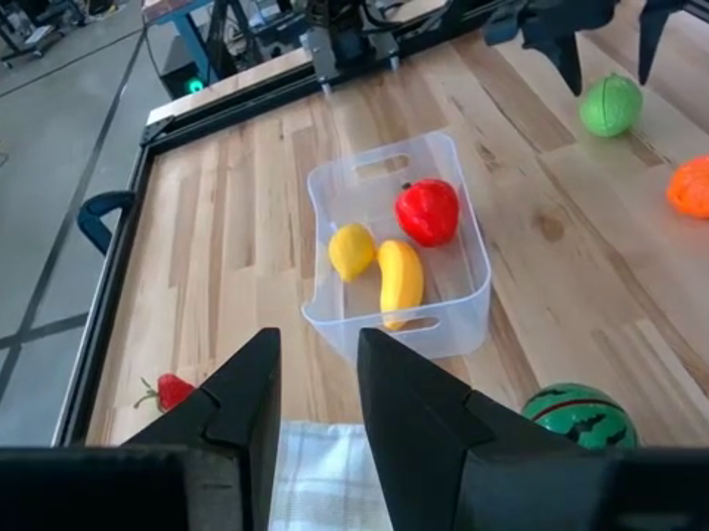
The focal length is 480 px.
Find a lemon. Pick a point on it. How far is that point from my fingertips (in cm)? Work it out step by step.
Where the fingertips would meet: at (328, 353), depth ~ 11.0 cm
Lemon: at (350, 251), depth ~ 46.8 cm
Forward = object depth - fingertip depth = 46.8 - 11.0 = 35.8 cm
Right of the fingertips ~ 5.5 cm
Down from the fingertips ~ -3.7 cm
Straight-line distance = sqrt(forward**2 + right**2 + down**2) = sqrt(35.8**2 + 5.5**2 + (-3.7)**2) = 36.4 cm
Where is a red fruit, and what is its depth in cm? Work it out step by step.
Location: (426, 204)
Opposite edges: (426, 180), (426, 245)
Span in the image = 245 - 180 = 65 px
Physical span ~ 6.1 cm
Distance from the camera = focal length * physical span / span in the image = 480 * 6.1 / 65 = 45.0 cm
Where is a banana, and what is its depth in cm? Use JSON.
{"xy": [401, 264], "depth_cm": 43.3}
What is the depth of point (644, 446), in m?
0.30
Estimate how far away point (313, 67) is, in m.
0.78
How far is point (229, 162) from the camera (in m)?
0.73
